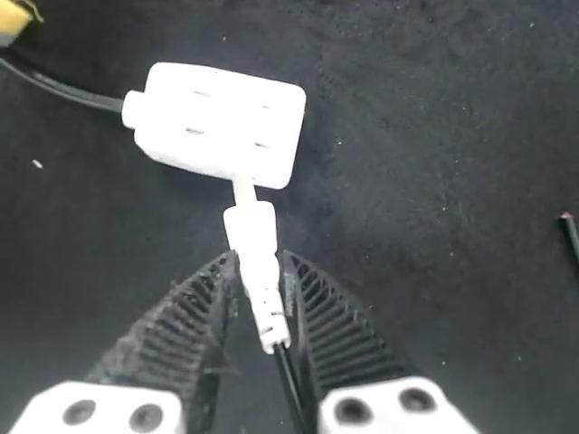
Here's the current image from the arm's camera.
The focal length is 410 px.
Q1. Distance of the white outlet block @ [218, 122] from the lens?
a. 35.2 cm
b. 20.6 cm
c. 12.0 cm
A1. c. 12.0 cm

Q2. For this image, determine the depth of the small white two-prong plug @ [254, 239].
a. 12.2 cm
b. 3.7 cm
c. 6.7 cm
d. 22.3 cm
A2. a. 12.2 cm

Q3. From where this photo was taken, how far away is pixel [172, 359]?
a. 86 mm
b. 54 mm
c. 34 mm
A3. a. 86 mm

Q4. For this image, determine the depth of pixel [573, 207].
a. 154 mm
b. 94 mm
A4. a. 154 mm

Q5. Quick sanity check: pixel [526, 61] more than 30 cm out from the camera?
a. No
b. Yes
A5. a. No

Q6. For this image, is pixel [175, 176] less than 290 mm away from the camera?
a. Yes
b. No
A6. a. Yes

